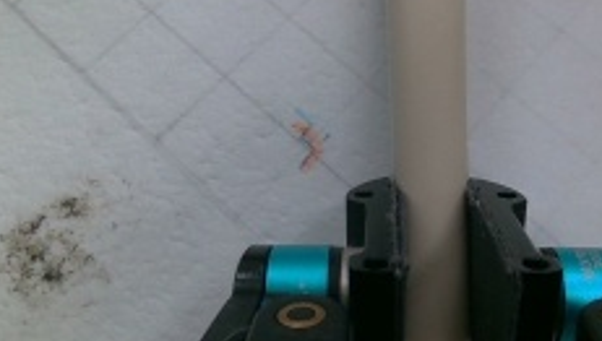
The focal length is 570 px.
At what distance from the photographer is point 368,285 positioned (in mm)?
72

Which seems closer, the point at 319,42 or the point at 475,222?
the point at 475,222

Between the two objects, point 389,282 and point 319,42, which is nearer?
point 389,282

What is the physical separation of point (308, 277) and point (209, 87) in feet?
0.200

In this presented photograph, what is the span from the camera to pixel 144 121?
126 mm

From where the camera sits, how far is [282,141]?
12.2cm

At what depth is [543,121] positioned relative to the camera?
117 millimetres

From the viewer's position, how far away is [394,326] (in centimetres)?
7.2

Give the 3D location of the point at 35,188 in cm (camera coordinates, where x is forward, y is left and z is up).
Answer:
(12.4, 5.4, -0.4)

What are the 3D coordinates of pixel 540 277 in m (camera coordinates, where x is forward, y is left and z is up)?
(0.068, -0.030, -0.013)

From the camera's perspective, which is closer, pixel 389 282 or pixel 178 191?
pixel 389 282

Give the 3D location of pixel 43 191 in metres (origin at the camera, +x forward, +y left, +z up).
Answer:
(0.123, 0.052, -0.004)

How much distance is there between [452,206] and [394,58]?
0.091ft

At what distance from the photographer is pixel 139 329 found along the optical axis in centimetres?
11.3

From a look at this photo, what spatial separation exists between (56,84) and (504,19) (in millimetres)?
100

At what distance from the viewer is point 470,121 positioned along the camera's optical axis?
119 mm

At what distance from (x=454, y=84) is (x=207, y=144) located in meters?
0.055

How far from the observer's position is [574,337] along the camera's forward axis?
0.071 metres

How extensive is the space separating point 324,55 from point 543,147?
5.2 cm

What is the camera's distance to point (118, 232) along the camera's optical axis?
11.9 centimetres
